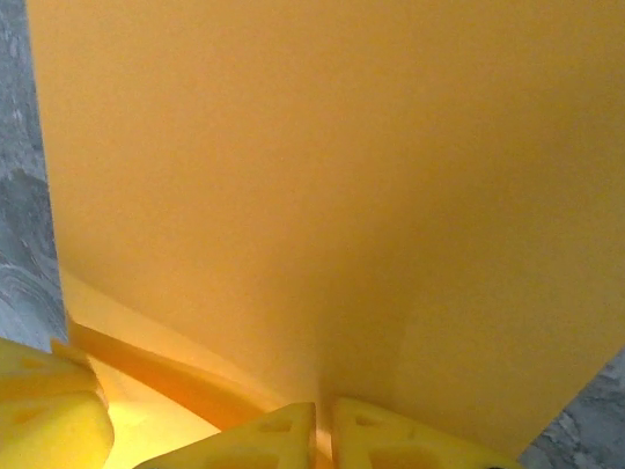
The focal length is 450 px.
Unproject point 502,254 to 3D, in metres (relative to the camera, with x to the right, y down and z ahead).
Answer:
(0.029, 0.003, 0.068)

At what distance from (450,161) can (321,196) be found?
0.95 inches

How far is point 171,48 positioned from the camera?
9.4 cm

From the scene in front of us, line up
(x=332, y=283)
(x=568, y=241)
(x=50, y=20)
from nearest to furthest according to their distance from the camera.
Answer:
(x=568, y=241), (x=332, y=283), (x=50, y=20)

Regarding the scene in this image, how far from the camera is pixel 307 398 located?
95mm

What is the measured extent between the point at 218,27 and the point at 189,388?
82 mm

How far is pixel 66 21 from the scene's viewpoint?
110mm

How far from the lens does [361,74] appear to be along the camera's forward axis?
7.4 centimetres

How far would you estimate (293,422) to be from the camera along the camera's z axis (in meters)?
0.08

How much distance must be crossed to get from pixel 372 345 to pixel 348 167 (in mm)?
33

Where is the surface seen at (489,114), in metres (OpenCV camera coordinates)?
(0.026, -0.017, 0.065)

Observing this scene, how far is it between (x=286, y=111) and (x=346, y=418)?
5.7 centimetres

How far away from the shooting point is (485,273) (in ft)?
0.23

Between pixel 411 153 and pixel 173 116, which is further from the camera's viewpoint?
pixel 173 116

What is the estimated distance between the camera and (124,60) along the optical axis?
0.336 ft

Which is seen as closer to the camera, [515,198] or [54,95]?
[515,198]

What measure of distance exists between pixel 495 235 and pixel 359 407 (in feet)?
0.13

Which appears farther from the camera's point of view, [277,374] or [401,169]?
[277,374]

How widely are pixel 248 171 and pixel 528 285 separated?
2.16 inches

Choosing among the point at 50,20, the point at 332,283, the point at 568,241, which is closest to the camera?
the point at 568,241

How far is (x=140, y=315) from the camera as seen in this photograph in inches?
4.62

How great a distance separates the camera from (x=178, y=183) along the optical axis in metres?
0.10

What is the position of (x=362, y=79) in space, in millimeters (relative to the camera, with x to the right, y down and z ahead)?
(8, -25, 74)
